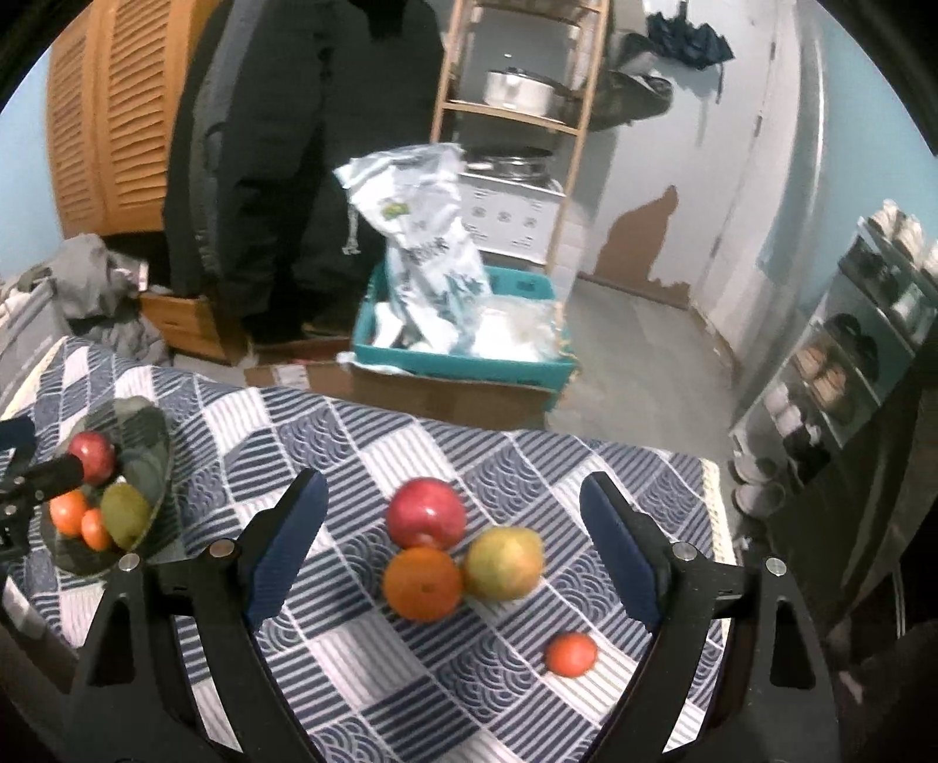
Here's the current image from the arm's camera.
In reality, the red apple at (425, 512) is 0.07 m wide.
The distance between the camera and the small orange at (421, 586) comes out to 0.25 m.
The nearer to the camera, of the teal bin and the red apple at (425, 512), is the red apple.
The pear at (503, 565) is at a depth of 0.26 m.
